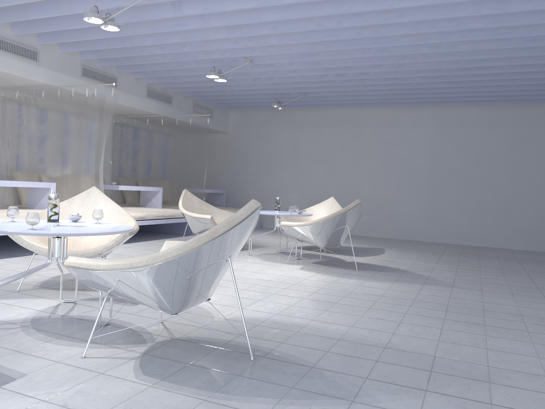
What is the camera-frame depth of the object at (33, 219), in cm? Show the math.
Edge pixels: (32, 211), (32, 229)
Real size across the line of sight ≈ 9.5 cm
Size in pixels = 229 - 211 = 18 px
Focal length ≈ 470 px
Distance = focal length · real size / size in pixels = 470 · 9.5 / 18 = 248.1 cm
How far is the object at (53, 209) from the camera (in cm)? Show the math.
Edge pixels: (54, 192), (53, 222)
Real size across the line of sight ≈ 17.3 cm
Size in pixels = √((54 - 53)² + (222 - 192)²) = 30 px
Distance = focal length · real size / size in pixels = 470 · 17.3 / 30 = 271.0 cm
